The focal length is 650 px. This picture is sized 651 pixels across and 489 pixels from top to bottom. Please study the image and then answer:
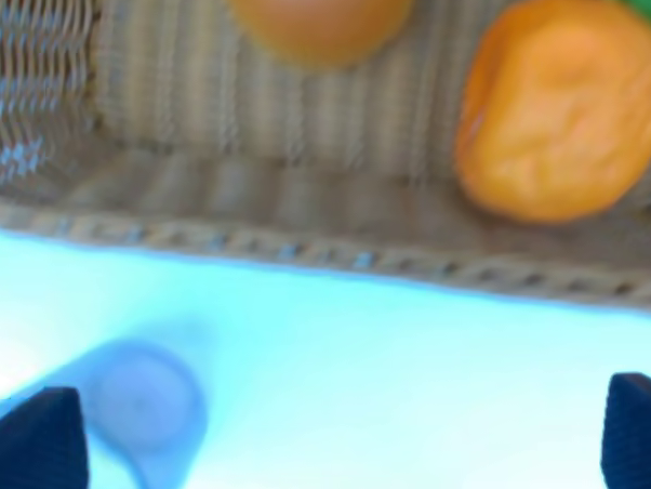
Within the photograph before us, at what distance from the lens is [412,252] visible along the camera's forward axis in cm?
20.0

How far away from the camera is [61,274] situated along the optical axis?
0.27m

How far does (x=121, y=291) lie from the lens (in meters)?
0.27

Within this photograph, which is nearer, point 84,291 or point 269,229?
point 269,229

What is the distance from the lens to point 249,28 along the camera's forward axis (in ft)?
0.71

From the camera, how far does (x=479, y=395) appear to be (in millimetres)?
277

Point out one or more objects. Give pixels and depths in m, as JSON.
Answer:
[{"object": "blurred cup", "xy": [140, 407], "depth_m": 0.275}, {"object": "red-orange fruit", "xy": [317, 16], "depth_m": 0.202}]

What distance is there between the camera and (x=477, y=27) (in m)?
0.24

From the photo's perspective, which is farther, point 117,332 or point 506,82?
point 117,332

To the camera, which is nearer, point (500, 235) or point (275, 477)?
point (500, 235)

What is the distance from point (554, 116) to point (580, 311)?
11.7cm

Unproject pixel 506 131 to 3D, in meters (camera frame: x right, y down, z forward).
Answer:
(0.053, -0.033, 0.192)

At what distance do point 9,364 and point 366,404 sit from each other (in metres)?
0.15

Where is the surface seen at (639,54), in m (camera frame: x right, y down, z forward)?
(0.089, -0.054, 0.189)

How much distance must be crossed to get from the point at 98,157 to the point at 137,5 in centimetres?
6.1

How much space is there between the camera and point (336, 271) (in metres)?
0.20

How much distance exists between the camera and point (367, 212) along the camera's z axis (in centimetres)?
22.1

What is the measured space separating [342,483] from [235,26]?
0.629 feet
